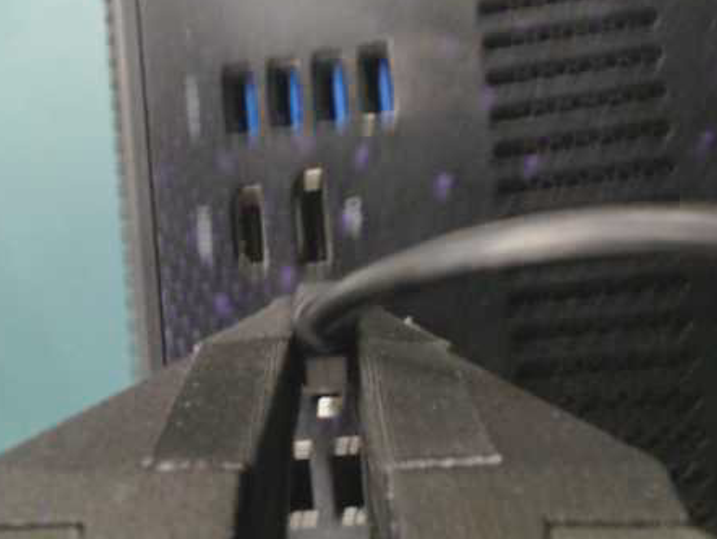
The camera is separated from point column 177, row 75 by 20.9 centimetres.
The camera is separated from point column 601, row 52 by 19.4 centimetres.
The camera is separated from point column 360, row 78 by 20.2 centimetres.
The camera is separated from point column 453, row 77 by 19.8 centimetres.
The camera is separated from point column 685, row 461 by 18.4 centimetres.
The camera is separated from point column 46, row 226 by 41.6 centimetres.
